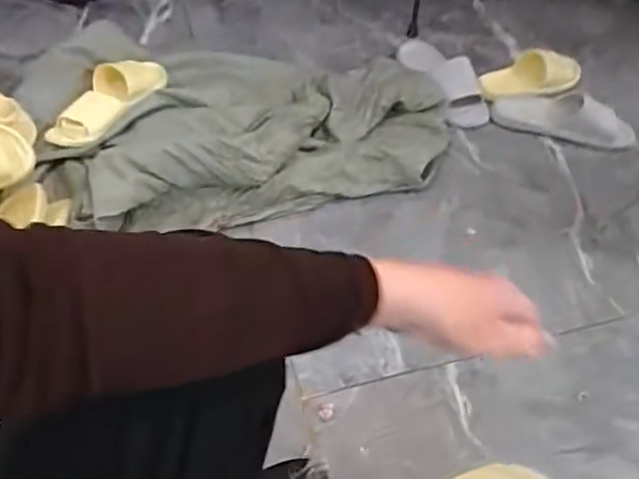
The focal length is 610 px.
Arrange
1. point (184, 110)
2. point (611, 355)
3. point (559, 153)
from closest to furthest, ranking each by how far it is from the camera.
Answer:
point (611, 355), point (184, 110), point (559, 153)

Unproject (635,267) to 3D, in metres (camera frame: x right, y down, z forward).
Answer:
(0.532, 0.047, 1.040)

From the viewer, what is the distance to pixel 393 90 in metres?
1.22

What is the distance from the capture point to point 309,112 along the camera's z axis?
1.17 metres

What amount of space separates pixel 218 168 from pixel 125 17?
829 millimetres

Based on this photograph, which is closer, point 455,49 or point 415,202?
point 415,202

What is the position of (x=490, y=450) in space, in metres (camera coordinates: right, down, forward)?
(0.226, 0.280, 0.821)

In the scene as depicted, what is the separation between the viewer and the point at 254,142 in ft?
3.40

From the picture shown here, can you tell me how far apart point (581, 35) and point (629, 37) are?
5.36 inches

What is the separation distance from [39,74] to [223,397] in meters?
1.22

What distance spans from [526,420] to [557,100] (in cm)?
72.8

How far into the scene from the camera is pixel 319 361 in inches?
33.73

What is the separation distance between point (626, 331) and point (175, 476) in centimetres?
79.7

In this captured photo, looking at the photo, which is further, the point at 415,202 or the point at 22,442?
the point at 415,202

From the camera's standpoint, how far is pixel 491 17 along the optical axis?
1587 millimetres

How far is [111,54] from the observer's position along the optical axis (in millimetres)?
1307

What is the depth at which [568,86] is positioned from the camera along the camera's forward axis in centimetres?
129.3

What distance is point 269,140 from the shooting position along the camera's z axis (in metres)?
1.06

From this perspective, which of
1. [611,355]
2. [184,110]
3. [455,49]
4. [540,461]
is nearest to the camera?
[540,461]

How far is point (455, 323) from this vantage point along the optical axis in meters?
0.37

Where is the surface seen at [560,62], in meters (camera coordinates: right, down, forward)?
(0.524, -0.387, 1.331)

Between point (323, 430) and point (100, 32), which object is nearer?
point (323, 430)

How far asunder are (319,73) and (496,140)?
1.318 ft
